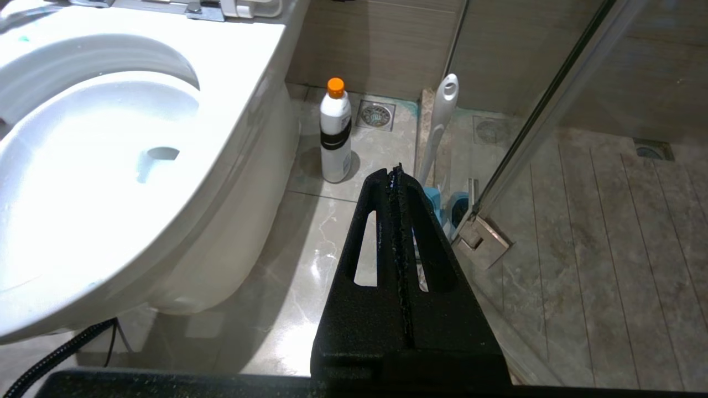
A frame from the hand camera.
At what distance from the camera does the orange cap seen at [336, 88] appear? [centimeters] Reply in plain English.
From where the picture was taken, the orange cap seen at [336, 88] is about 63.4 centimetres away.
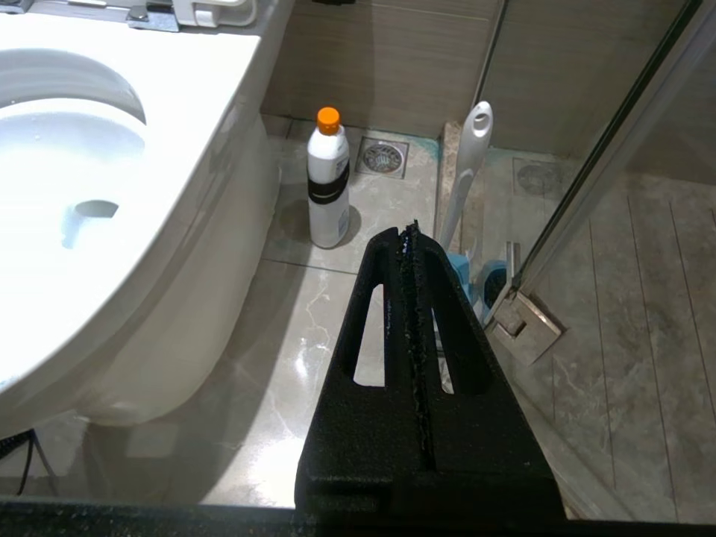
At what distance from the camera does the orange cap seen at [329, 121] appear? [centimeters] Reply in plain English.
From where the picture was taken, the orange cap seen at [329, 121] is about 63.6 centimetres away.
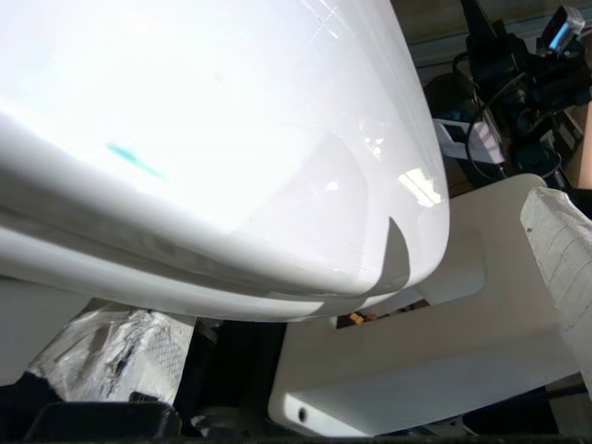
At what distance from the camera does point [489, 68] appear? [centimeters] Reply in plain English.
From where the picture was taken, point [489, 68] is about 51.3 centimetres away.
